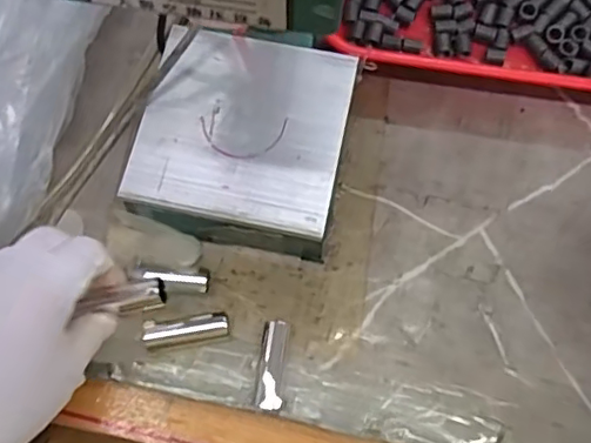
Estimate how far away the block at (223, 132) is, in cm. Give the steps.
Edge pixels: (139, 124), (339, 163)
Actual span ≈ 12.8 cm
Span in the image = √((339 - 139)² + (163 - 124)²) = 204 px
Focal length ≈ 660 px
Distance from the camera = focal length × actual span / span in the image = 660 × 12.8 / 204 = 41.4 cm
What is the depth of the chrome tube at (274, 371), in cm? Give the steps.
Edge pixels: (276, 320), (268, 411)
Actual span ≈ 5.4 cm
Span in the image = √((276 - 268)² + (411 - 320)²) = 91 px
Distance from the camera = focal length × actual span / span in the image = 660 × 5.4 / 91 = 39.2 cm
